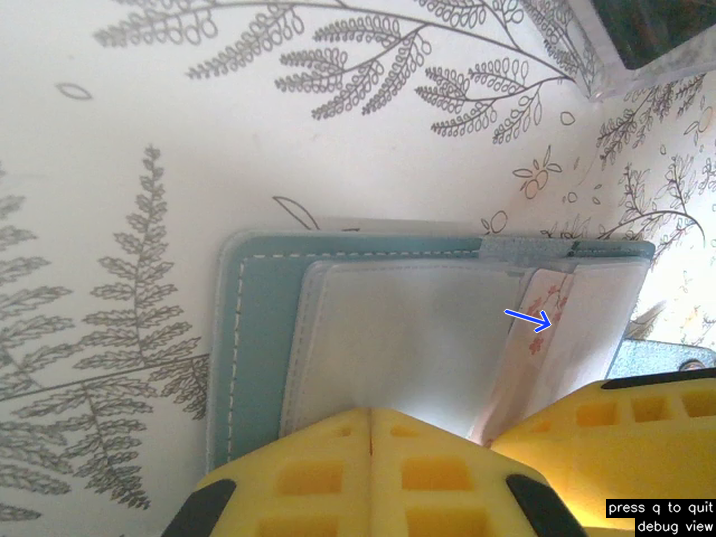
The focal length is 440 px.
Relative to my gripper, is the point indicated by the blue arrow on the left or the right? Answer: Right
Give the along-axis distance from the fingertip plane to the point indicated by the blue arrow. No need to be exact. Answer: 0.04m
